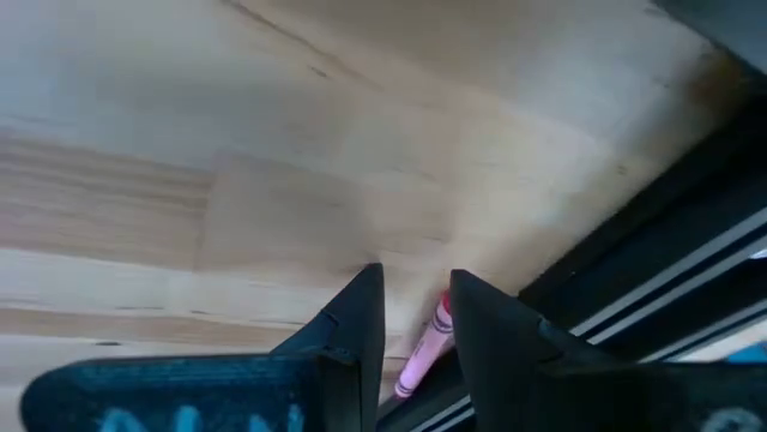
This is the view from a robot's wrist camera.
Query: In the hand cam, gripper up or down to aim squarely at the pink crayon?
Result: down
